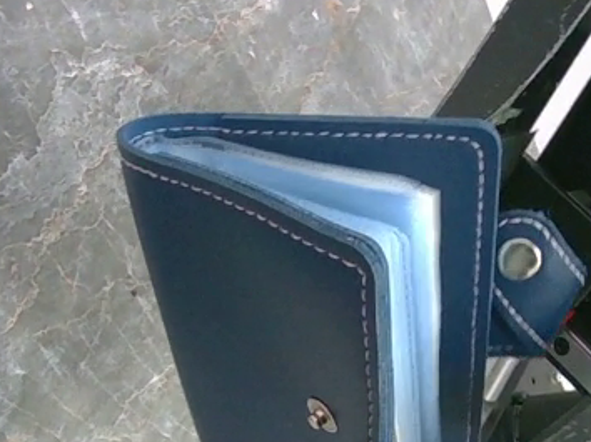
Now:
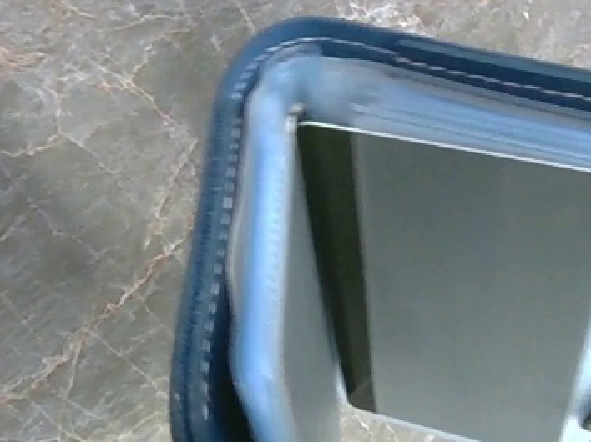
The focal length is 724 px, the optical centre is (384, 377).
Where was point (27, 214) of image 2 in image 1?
out of view
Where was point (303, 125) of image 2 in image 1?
moved
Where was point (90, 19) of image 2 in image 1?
out of view
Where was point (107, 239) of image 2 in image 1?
out of view
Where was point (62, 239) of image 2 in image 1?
out of view
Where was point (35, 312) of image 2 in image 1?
out of view
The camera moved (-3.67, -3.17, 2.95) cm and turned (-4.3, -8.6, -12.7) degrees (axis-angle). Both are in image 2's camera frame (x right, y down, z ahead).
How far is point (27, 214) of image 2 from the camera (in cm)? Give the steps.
In image 1: out of view, so can't triangulate
Estimated depth ≈ 17.8 cm
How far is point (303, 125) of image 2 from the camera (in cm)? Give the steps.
In image 1: it moved, so can't triangulate
Estimated depth ≈ 10.3 cm
